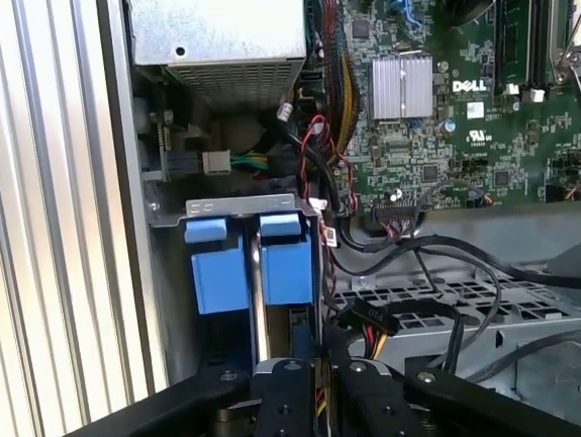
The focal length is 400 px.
Work out which of the disk at column 289, row 271 and the spot at column 542, row 405 is closer to the camera.
the disk at column 289, row 271
I want to know how far the spot at column 560, row 123 is from the camera. (in inches)
12.3 in
The spot at column 384, row 96: more than 7.4 in from the lens or not? Answer yes or no.
yes
Which is nearer in depth, the spot at column 386, row 422 or the spot at column 76, row 306?
the spot at column 386, row 422
If you measured from the camera, how much farther would the spot at column 301, row 207 be than the spot at column 246, row 26 in inches?
0.9 in
